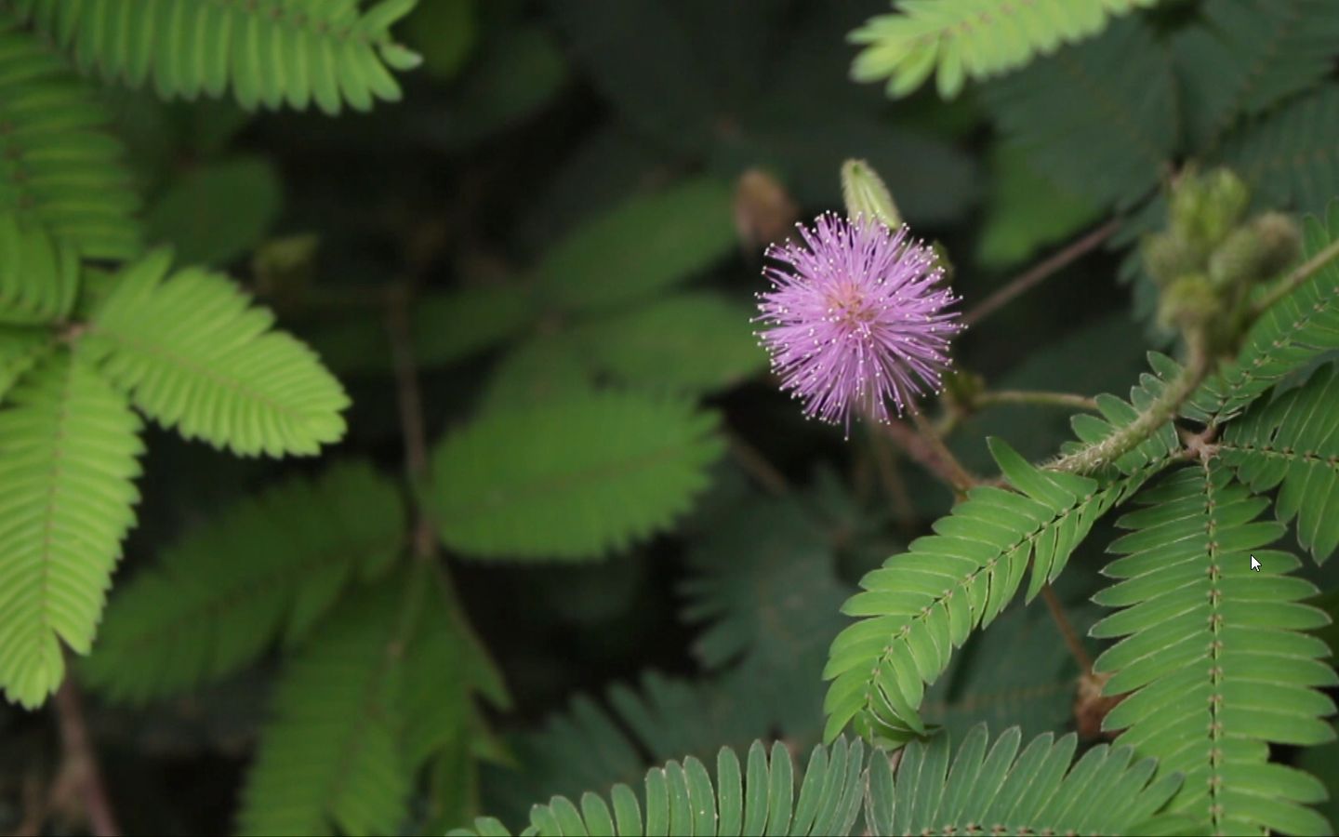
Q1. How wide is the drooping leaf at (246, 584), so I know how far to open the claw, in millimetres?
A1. Approximately 16 millimetres.

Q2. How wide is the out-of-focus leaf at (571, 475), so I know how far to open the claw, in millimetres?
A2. Approximately 18 millimetres.

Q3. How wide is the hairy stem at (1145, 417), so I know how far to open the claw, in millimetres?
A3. Approximately 2 millimetres.

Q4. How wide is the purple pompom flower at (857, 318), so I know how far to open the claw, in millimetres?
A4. Approximately 20 millimetres.

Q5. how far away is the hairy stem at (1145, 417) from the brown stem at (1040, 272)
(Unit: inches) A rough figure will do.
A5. Straight line: 2 inches.

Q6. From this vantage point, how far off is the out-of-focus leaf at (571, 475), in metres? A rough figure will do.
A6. It's roughly 0.21 metres from the lens.

